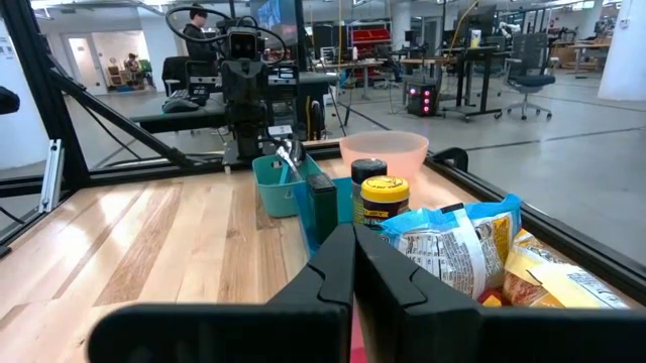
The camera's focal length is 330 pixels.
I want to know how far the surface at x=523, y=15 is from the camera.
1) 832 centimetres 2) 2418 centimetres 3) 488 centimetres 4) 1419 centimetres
3
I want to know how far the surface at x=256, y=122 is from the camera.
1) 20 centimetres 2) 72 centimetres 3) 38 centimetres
2
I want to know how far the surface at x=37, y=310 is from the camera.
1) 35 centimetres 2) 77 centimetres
1
